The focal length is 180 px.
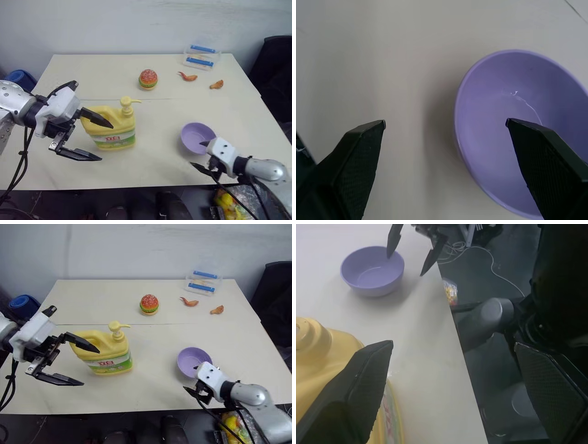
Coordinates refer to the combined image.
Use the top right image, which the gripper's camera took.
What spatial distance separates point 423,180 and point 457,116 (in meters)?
0.072

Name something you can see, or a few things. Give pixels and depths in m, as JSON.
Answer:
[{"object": "bowl", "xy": [490, 119], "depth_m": 0.186}]

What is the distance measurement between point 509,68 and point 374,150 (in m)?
0.143

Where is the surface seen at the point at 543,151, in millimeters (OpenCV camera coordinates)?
(40, 16, 69)

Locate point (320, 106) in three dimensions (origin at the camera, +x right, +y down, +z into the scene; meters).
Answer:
(-0.109, -0.003, 0.162)

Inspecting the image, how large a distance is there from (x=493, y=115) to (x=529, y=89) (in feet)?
0.156

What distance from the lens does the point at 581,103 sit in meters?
0.166

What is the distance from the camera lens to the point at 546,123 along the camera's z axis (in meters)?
0.192

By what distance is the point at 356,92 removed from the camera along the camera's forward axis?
17.5 centimetres

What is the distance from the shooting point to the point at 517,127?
0.304 ft

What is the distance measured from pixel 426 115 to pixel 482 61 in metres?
0.075

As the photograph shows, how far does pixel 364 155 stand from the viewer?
7.3 cm

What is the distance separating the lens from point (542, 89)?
0.185 metres

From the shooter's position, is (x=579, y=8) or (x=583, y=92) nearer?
(x=583, y=92)

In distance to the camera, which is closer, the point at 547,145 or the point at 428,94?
the point at 547,145

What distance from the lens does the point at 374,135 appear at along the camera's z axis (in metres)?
0.087

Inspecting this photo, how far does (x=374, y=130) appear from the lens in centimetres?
8.7

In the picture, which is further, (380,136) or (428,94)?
(428,94)
